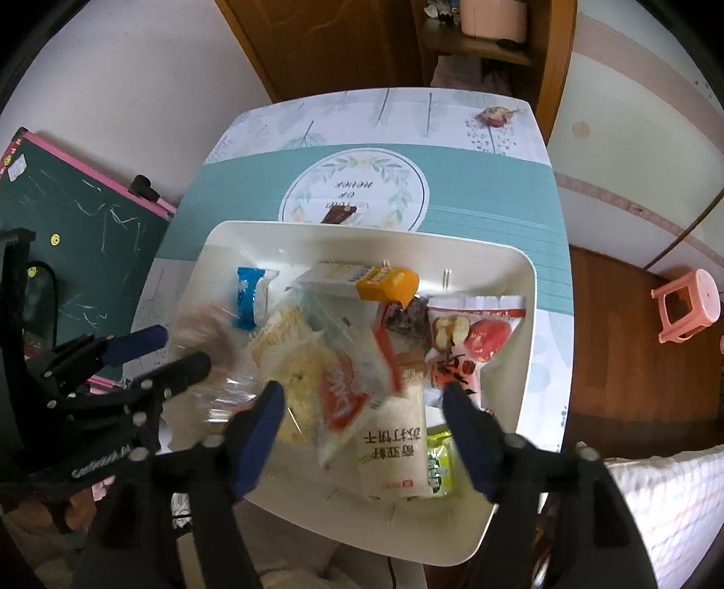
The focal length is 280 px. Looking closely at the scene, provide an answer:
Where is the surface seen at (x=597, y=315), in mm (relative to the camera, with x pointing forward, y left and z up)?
(794, -916, -11)

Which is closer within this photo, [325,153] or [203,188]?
[325,153]

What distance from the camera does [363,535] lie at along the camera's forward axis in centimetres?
16.0

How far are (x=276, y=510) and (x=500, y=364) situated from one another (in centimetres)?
22.3

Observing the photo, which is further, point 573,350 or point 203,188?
point 203,188

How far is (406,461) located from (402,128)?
440 mm

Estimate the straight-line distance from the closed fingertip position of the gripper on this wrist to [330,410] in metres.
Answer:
0.098

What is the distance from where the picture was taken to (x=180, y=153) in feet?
2.665

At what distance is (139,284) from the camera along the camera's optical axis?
55.5 centimetres

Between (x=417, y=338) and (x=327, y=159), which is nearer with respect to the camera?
(x=417, y=338)

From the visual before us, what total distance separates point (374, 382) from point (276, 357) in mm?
94

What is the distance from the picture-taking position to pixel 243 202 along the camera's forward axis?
0.384 meters

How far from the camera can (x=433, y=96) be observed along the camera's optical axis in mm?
382

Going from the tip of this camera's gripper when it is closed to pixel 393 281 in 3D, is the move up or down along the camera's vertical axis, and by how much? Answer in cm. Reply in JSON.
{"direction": "up", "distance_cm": 6.2}

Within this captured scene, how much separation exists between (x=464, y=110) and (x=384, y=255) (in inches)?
13.62

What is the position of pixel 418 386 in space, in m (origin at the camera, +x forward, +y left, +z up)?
(0.202, -0.042, -0.056)

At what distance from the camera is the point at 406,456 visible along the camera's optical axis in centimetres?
19.4

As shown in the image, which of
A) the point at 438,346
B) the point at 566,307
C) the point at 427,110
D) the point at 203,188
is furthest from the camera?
the point at 203,188

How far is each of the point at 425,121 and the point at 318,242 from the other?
0.300m

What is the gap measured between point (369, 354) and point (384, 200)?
0.198 m

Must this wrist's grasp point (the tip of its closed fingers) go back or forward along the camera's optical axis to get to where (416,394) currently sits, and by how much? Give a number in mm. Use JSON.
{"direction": "forward", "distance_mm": 72}

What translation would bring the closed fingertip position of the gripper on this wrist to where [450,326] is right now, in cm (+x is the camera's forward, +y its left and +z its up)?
(7.5, -6.5, 2.5)

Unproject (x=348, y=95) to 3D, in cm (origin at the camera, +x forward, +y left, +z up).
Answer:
(43.0, 2.9, 43.3)

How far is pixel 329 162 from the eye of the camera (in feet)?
1.208

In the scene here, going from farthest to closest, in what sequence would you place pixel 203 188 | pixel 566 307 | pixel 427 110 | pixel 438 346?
pixel 203 188, pixel 427 110, pixel 566 307, pixel 438 346

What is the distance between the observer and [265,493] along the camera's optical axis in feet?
0.630

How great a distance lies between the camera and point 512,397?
0.173 m
